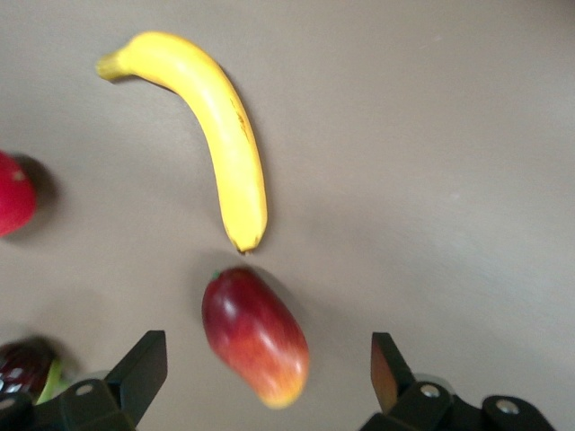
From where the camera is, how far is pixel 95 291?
12.24 inches

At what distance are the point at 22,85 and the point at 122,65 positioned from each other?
0.09m

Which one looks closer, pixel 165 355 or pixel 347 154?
pixel 165 355

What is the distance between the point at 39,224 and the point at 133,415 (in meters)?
0.25

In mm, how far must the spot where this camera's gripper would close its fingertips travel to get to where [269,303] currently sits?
106

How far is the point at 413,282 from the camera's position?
12.06 inches

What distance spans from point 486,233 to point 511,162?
0.06 meters

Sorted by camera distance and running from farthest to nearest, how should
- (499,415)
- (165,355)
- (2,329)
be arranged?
(2,329) > (165,355) > (499,415)

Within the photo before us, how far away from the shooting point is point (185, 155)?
292 mm

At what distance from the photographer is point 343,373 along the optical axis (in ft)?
1.05

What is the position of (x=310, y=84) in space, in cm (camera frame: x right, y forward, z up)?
(1.6, 28.2, 10.9)

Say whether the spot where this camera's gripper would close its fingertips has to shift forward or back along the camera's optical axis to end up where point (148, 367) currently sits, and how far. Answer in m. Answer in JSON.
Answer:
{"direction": "back", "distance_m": 0.032}

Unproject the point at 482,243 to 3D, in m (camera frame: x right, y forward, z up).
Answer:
(0.167, 0.300, -0.021)

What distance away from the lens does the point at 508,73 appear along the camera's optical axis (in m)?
0.28

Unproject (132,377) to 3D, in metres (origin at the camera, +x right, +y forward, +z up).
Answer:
(-0.054, 0.118, -0.054)

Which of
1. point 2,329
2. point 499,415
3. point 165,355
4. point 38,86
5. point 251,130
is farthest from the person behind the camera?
point 2,329

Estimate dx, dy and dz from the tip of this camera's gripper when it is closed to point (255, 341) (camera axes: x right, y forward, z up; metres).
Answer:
(-0.015, 0.093, -0.028)

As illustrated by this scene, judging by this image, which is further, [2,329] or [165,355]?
[2,329]

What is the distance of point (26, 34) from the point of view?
0.916 feet

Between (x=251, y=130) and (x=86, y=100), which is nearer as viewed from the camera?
(x=251, y=130)

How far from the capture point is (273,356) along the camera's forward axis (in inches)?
10.32

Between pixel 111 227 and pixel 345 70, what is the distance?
23.8 centimetres

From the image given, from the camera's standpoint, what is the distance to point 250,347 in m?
0.26

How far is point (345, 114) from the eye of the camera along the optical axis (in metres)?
0.29

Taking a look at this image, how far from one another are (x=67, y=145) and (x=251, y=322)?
0.701ft

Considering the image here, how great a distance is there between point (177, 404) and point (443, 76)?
37.4 centimetres

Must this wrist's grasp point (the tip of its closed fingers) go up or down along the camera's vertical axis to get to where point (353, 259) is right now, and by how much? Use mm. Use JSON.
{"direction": "up", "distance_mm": 27}
